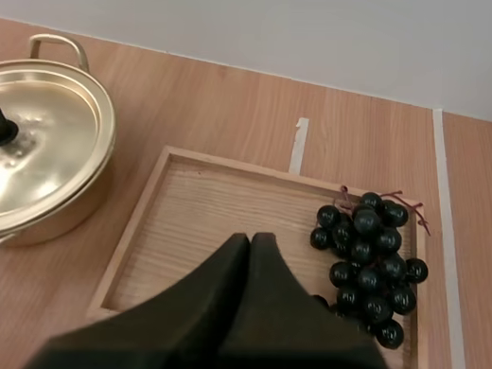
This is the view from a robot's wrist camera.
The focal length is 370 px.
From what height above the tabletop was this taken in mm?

333 mm.

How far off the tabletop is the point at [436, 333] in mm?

0 mm.

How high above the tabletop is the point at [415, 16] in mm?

119 mm.

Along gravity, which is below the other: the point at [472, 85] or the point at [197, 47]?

The point at [197, 47].

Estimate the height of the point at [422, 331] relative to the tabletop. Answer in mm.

23 mm.

